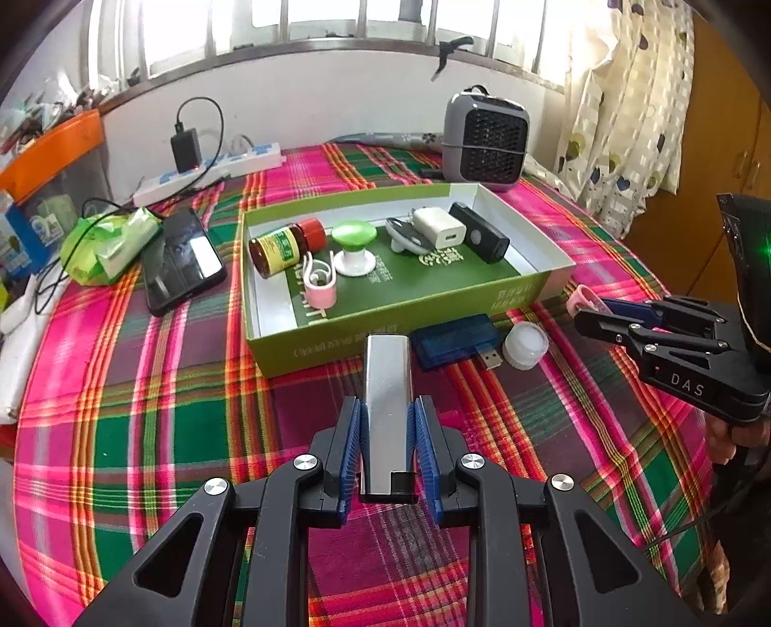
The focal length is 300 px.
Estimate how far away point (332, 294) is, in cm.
18.9
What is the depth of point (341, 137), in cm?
46.5
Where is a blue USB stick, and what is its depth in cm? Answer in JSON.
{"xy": [456, 340], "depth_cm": 16.8}
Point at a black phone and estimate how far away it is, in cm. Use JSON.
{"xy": [183, 261], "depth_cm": 21.3}
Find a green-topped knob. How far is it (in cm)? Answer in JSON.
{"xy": [354, 246], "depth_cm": 20.1}
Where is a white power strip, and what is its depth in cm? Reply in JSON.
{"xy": [255, 159], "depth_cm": 35.6}
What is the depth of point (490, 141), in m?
0.293
